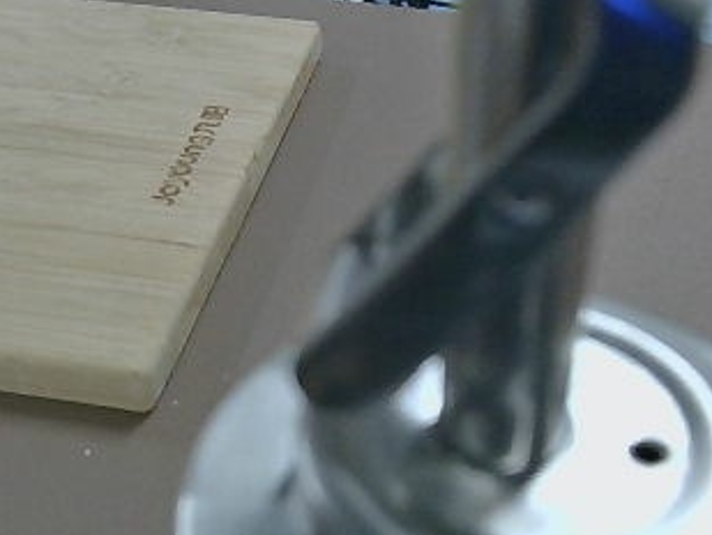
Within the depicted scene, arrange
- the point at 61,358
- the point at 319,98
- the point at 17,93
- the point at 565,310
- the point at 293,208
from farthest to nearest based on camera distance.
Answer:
the point at 319,98 > the point at 17,93 > the point at 293,208 > the point at 61,358 > the point at 565,310

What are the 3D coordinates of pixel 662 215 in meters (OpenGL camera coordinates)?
(0.117, 0.020, -0.408)

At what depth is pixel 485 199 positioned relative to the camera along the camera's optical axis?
100 millimetres

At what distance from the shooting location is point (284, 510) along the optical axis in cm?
12.8

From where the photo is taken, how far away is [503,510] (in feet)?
0.37

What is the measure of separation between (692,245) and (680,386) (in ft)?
0.92

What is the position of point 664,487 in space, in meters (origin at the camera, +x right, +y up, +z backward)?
(0.034, -0.024, -0.114)

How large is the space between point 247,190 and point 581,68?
0.31 m

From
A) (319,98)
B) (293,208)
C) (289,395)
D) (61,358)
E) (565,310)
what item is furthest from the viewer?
(319,98)

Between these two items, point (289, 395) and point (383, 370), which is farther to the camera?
point (289, 395)

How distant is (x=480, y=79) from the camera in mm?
101

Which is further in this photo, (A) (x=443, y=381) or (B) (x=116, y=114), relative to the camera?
(B) (x=116, y=114)

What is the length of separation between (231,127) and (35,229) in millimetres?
91

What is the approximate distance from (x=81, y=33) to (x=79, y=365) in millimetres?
216

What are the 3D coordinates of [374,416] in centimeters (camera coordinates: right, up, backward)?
(0.2, -1.7, -12.4)

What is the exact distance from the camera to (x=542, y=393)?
11.2 centimetres

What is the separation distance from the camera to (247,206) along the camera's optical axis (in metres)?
0.40

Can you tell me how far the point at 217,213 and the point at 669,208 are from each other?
0.566 feet

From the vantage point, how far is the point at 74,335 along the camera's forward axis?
0.33m

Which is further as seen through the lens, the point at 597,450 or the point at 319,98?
the point at 319,98

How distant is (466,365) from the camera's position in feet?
0.37

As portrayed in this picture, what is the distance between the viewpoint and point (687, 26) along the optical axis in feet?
0.30

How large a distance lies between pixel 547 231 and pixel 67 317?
0.841ft
